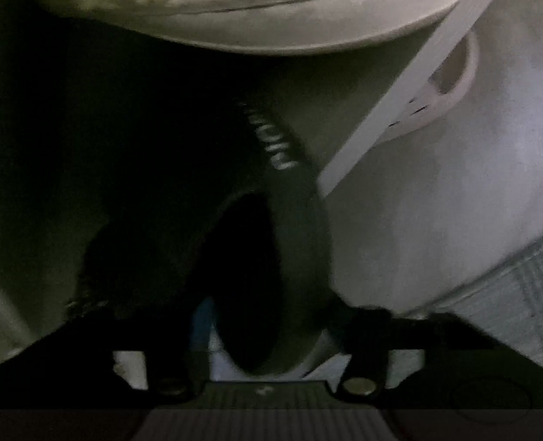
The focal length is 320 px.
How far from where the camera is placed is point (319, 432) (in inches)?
1.83

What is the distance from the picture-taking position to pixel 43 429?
1.56 inches

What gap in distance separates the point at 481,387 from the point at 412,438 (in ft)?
0.075

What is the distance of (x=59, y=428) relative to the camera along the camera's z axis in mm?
41

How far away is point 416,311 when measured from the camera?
326 mm

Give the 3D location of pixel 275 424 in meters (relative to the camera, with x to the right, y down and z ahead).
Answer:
(0.001, 0.036, 0.049)

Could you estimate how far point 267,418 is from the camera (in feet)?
0.165

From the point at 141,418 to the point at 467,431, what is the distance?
60 mm

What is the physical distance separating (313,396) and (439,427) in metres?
0.026

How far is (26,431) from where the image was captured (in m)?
0.037

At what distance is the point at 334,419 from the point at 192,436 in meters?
0.025

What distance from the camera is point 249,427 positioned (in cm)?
4.9

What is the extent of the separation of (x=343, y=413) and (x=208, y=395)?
2.7 cm

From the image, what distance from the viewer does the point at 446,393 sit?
5.2cm

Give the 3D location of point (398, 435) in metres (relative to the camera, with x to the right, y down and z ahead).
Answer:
(0.022, 0.036, 0.043)

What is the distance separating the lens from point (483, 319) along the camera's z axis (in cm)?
25.7

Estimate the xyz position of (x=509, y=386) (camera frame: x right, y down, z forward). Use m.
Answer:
(0.053, 0.035, 0.050)
